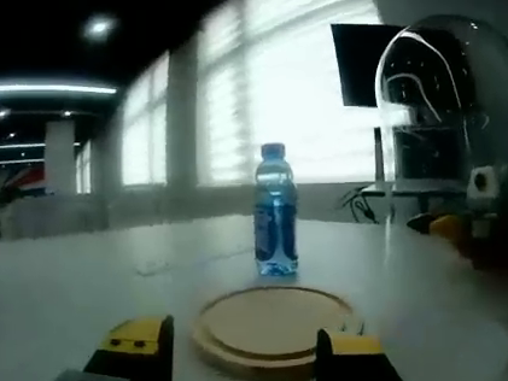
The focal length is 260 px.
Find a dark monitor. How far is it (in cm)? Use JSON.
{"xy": [357, 47], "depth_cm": 84.2}
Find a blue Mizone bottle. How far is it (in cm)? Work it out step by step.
Position in the image: (275, 212)
Opposite edges: (275, 144), (275, 275)
Apparent size = 275 - 144 = 131 px
Actual size: about 21.5 cm
Depth = focal length * actual size / apparent size = 260 * 21.5 / 131 = 42.7 cm
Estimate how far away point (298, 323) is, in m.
0.230
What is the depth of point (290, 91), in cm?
162.1
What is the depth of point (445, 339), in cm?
17.0
